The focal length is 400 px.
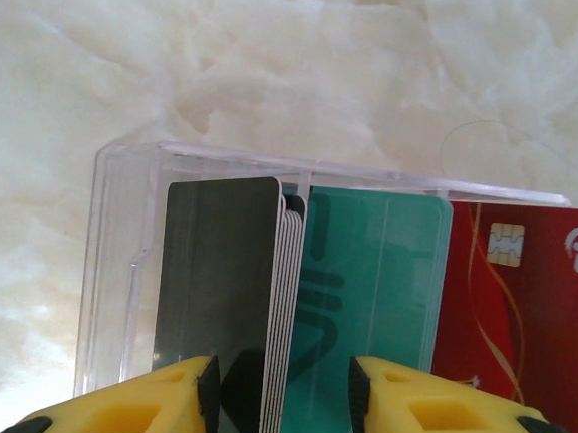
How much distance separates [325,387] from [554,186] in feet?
0.498

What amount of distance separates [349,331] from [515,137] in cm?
13.1

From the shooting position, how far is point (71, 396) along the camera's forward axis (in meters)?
0.124

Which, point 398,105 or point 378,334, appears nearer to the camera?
point 378,334

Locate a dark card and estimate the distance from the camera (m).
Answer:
(218, 283), 0.095 m

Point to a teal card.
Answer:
[383, 283]

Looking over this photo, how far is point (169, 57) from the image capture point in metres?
0.128

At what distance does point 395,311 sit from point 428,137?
0.094 metres

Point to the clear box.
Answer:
[122,243]

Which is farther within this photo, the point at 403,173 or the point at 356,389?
the point at 403,173

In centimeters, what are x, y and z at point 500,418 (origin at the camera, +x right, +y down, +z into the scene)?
(3.3, 3.2, 6.2)

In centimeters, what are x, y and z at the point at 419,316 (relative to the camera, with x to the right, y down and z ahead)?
(2.8, 2.2, 8.5)

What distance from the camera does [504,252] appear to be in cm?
9.9

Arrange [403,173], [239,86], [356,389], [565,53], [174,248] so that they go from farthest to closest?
1. [565,53]
2. [403,173]
3. [239,86]
4. [174,248]
5. [356,389]

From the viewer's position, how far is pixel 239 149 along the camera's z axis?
5.36 inches

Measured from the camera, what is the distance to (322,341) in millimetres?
94

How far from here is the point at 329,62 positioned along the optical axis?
0.144 m

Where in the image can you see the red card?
[534,313]

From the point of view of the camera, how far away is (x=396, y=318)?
0.087 m

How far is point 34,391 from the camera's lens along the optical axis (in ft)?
0.395

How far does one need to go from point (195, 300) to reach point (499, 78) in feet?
0.503
